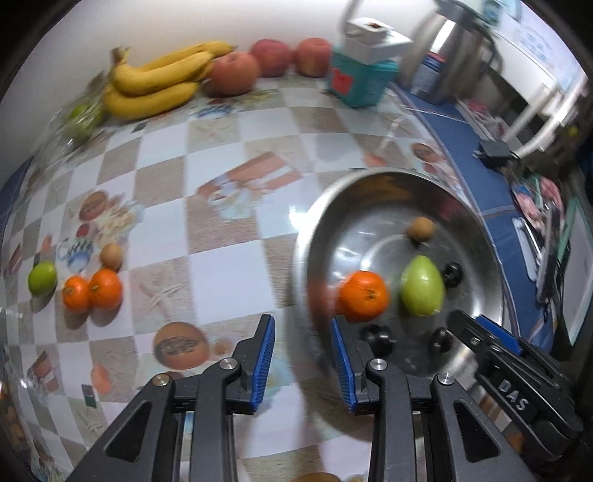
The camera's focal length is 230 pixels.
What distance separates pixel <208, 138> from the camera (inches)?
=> ~8.8in
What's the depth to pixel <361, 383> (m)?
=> ~0.070m
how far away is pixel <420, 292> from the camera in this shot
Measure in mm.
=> ~165mm
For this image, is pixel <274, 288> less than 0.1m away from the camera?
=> no
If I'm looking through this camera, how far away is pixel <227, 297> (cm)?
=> ~17.8cm
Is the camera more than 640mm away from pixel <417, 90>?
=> no
